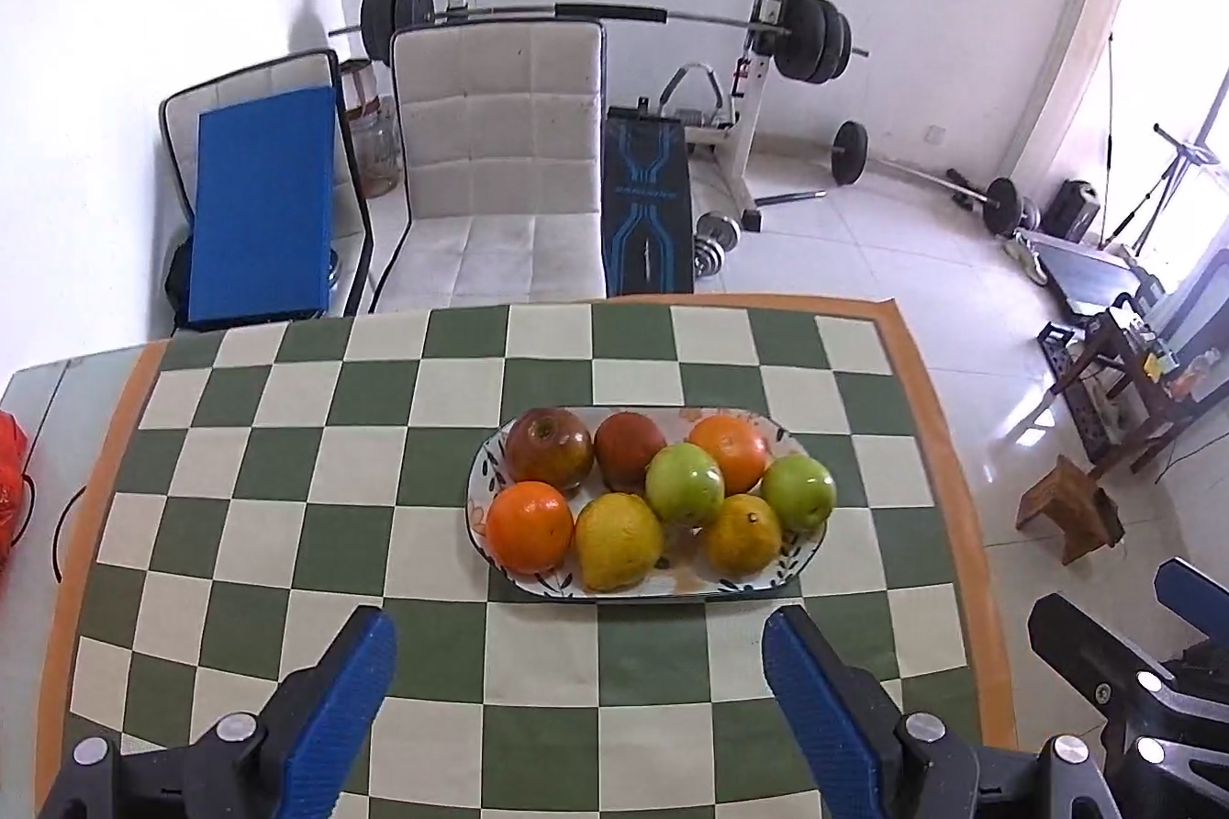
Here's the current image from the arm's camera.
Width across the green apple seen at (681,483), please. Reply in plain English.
The green apple seen at (681,483): about 5.1 cm.
